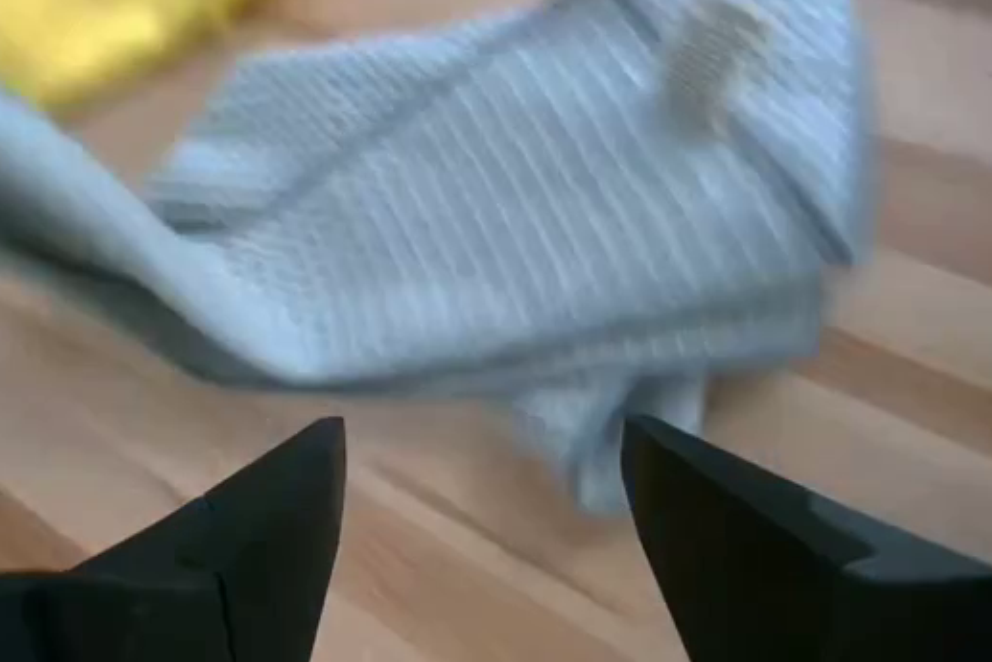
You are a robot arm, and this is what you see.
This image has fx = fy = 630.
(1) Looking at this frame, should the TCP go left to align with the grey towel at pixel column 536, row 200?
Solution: no
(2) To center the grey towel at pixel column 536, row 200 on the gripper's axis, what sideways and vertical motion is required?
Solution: It's 0.024 metres to the right and 0.026 metres up.
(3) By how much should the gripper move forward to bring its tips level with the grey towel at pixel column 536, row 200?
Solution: 0.112 metres ahead.
